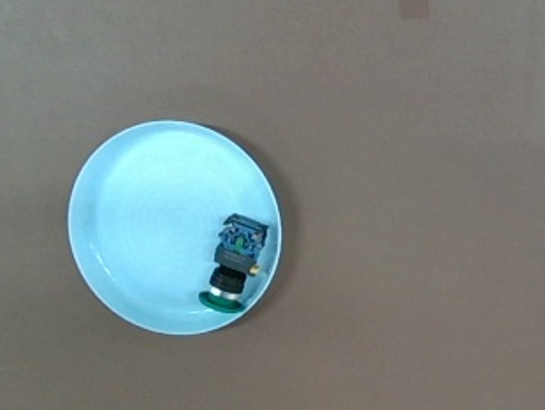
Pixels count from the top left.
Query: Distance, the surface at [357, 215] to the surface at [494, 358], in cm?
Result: 17.3 cm.
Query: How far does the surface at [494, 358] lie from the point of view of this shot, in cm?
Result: 57.2 cm.
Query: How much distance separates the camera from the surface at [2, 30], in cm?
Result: 61.0 cm.
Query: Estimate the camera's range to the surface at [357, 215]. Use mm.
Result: 576 mm.
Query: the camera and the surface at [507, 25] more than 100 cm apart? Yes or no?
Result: No.
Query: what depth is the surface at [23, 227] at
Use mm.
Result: 637 mm.
